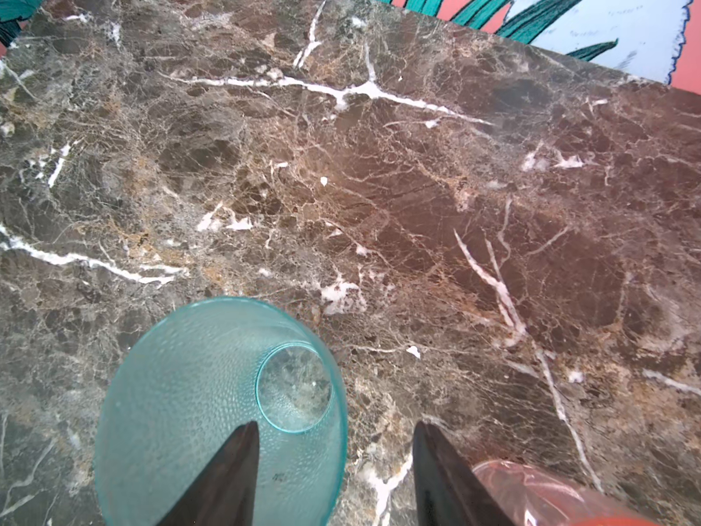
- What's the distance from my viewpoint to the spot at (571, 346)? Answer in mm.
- Around 199mm.
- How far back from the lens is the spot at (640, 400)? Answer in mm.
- Around 191mm.
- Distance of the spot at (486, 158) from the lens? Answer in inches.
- Around 9in.
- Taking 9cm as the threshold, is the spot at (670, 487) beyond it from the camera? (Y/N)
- Y.
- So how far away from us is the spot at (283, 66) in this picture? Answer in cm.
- Around 26cm.
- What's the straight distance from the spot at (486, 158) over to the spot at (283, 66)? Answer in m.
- Around 0.19m.
